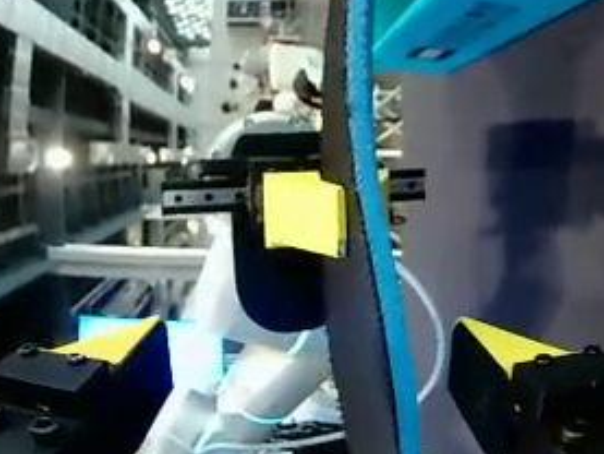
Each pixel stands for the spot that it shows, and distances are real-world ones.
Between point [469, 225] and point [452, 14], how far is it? Estimated: 313 mm.
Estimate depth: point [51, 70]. 6318 mm from the camera.
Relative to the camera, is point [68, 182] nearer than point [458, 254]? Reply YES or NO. NO
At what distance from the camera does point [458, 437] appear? Close to 616 mm.
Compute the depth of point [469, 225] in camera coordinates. I'd estimate 604 mm.
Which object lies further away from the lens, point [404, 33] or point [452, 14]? Point [404, 33] lies farther out.
